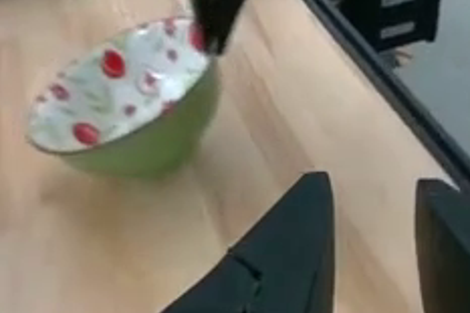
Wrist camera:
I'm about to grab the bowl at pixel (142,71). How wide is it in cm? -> ~10.5 cm
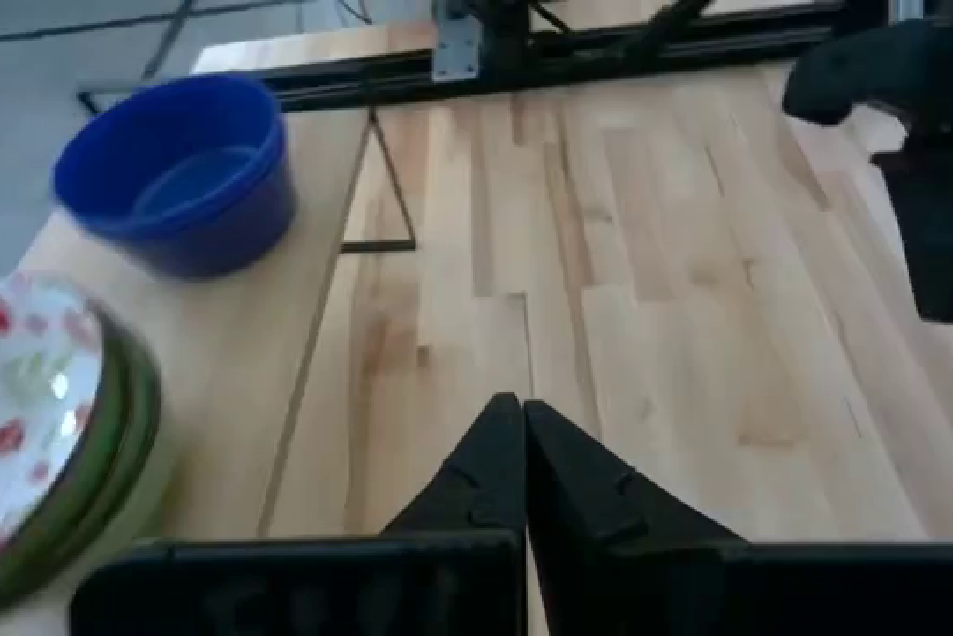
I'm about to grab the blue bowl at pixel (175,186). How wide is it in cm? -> ~10.9 cm
